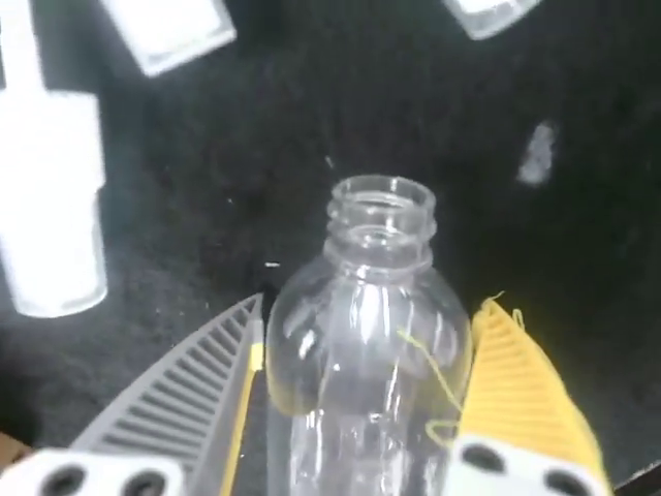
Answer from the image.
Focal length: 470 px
**Question:** Say whether the point at (472,229) is located less than 6.6cm from the camera that shot this.
**Answer:** Nope

**Question:** Say whether the point at (382,218) is located less than 20cm from the camera that shot this.
**Answer:** Yep

**Question:** Say whether the point at (301,320) is located less than 5cm from the camera that shot this.
**Answer:** Nope

**Question:** Say whether the point at (636,34) is located less than 5cm from the camera that shot this.
**Answer:** Nope

**Question:** Say whether the point at (562,346) is located less than 30cm from the camera that shot this.
**Answer:** Yep

**Question:** Say whether the point at (384,438) is located less than 14cm from the camera that shot this.
**Answer:** Yep

**Question:** Can you estimate how far the point at (452,290) is from the point at (472,229), in centimeters?
**Answer:** Somewhere around 1.7cm.

**Question:** What's the distance from my viewpoint to the point at (452,290), in centimeters?
**Answer:** Close to 12.2cm.

